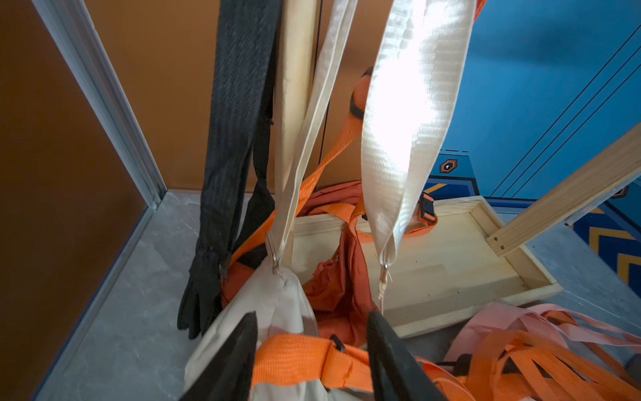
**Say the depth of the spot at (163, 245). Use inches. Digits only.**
18.3

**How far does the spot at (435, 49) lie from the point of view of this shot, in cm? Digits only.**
11.8

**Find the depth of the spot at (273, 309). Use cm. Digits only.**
21.1

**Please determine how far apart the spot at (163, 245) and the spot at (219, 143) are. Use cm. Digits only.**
44.5

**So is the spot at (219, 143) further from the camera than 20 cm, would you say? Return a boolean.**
False

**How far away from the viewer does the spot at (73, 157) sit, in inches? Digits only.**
14.6

